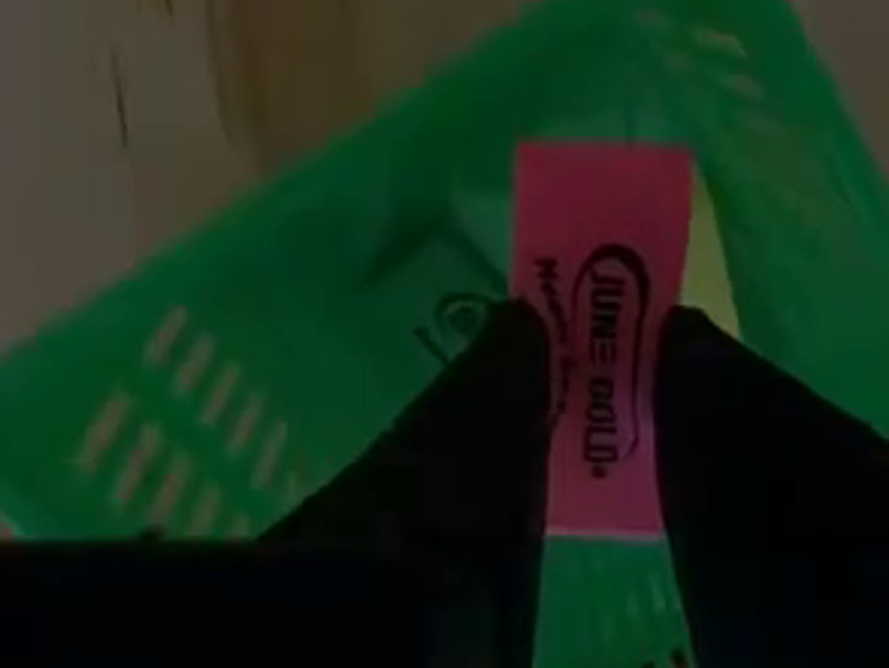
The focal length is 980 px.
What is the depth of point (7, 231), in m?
0.168
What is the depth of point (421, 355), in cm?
18.0
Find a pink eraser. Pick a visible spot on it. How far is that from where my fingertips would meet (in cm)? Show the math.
Where the fingertips would meet: pixel (617, 364), depth ≈ 11.0 cm
Pink eraser: pixel (603, 337), depth ≈ 10.3 cm
Forward = object depth - fingertip depth = 10.3 - 11.0 = -0.7 cm
Right of the fingertips ≈ -0.2 cm
Down from the fingertips ≈ -0.4 cm
Straight-line distance = sqrt(forward^2 + right^2 + down^2) = sqrt((-0.7)^2 + (-0.2)^2 + (-0.4)^2) = 0.8 cm
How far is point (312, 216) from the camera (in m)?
0.168
